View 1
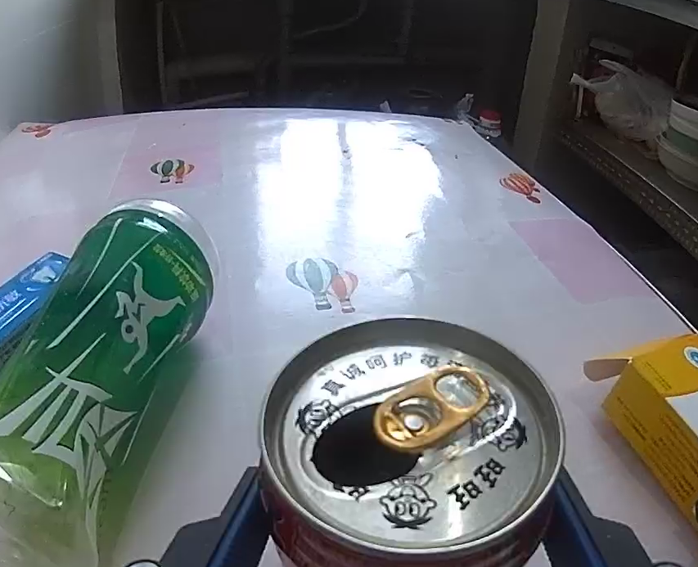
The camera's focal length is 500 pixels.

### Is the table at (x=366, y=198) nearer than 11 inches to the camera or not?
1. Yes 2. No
2.

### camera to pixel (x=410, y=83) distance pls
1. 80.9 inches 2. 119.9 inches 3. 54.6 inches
3.

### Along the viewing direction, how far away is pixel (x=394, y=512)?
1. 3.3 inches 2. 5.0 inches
1.

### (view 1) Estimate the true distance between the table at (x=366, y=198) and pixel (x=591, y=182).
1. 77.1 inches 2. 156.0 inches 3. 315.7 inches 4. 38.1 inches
4.

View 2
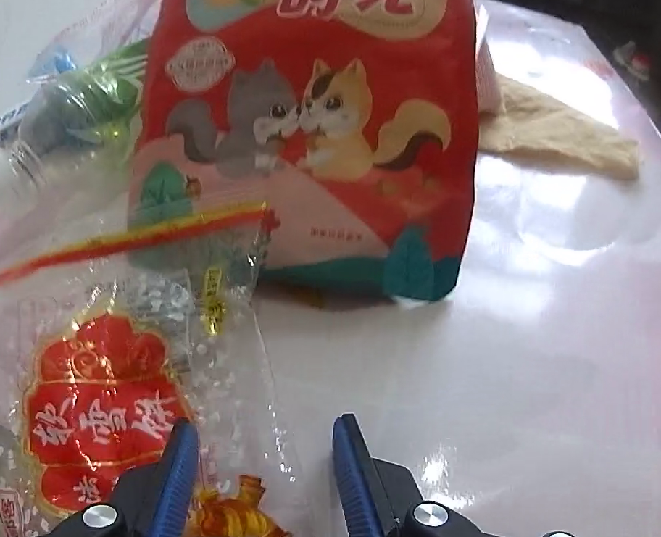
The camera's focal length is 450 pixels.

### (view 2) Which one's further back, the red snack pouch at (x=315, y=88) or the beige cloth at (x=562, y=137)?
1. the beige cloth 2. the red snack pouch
1.

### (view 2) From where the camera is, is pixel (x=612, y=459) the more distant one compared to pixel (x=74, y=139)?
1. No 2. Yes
1.

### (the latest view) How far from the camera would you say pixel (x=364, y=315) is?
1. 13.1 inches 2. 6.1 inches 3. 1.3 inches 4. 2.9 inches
2.

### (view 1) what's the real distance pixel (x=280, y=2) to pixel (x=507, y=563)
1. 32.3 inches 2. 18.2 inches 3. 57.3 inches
3.

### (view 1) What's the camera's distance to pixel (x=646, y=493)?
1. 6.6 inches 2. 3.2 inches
1.

